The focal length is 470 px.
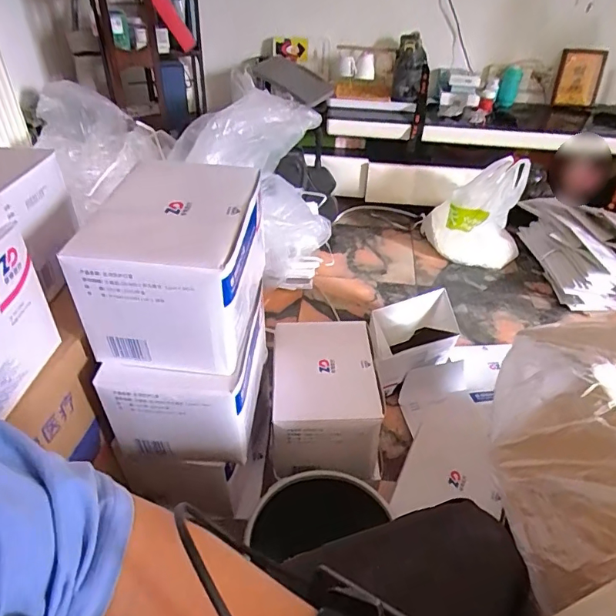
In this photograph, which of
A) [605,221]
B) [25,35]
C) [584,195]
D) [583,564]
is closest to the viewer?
[583,564]

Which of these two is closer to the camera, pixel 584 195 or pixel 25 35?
pixel 25 35

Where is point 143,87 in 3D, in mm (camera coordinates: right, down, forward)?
(-629, -843, 1794)

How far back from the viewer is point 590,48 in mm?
1916

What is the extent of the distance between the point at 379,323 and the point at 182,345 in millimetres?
824

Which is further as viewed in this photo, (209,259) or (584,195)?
(584,195)

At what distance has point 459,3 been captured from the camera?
201.6 cm

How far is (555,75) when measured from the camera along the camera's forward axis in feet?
6.609

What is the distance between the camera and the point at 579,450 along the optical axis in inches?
22.58

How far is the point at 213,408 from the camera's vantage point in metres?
0.623

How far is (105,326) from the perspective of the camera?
0.587 metres

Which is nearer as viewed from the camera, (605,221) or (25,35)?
(25,35)

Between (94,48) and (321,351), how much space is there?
1.449 m

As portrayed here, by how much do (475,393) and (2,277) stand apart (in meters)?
1.102

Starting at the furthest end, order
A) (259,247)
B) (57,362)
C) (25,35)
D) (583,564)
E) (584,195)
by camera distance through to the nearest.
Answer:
1. (584,195)
2. (25,35)
3. (259,247)
4. (57,362)
5. (583,564)

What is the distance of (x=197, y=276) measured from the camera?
525mm

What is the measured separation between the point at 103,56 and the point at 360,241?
3.696 ft

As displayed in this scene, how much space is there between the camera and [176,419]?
2.097 ft

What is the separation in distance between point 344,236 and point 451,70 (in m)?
0.867

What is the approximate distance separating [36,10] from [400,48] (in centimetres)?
132.9

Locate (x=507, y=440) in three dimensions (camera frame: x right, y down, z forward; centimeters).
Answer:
(27.9, 18.5, 65.8)

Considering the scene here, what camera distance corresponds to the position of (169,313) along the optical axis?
565 mm

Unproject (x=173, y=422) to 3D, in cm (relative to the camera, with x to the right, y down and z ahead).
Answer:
(-18.4, 15.7, 64.4)
